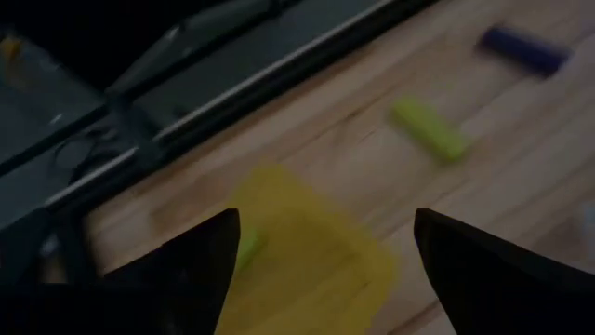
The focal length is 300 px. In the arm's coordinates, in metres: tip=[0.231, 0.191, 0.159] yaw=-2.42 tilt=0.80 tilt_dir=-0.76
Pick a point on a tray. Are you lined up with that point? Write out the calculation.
Tray: pixel (307, 270)
Going straight down, the gripper lands at: (329, 273)
Gap right in the picture ≈ -0.019 m
Gap up in the picture ≈ 0.003 m
Picture right, in the arm's axes = (cos(yaw), sin(yaw)) = (cos(-2.42), sin(-2.42)) = (-0.751, -0.661)
Picture up, in the arm's axes = (-sin(yaw), cos(yaw)) = (0.661, -0.751)
Move = gap right × picture right + gap up × picture up = -0.019 × (-0.751, -0.661) + 0.003 × (0.661, -0.751) = (0.016, 0.010) m
Goal = tip + move = (0.231, 0.191) + (0.016, 0.010) = (0.247, 0.201) m
Distance to move = √(0.016² + 0.010²) = 0.019 m
Lined up (within 0.02 m)? 0.019 < 0.02, so yes
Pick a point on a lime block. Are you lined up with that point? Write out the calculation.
Lime block: pixel (245, 250)
Going straight down, the gripper lands at: (329, 273)
Gap right in the picture ≈ -0.068 m
Gap up in the picture ≈ 0.018 m
Picture right, in the arm's axes = (cos(yaw), sin(yaw)) = (cos(-2.42), sin(-2.42)) = (-0.751, -0.661)
Picture up, in the arm's axes = (-sin(yaw), cos(yaw)) = (0.661, -0.751)
Move = gap right × picture right + gap up × picture up = -0.068 × (-0.751, -0.661) + 0.018 × (0.661, -0.751) = (0.063, 0.031) m
Goal = tip + move = (0.231, 0.191) + (0.063, 0.031) = (0.294, 0.222) m
Distance to move = √(0.063² + 0.031²) = 0.070 m
Lined up (within 0.02 m)? 0.070 ≥ 0.02, so no
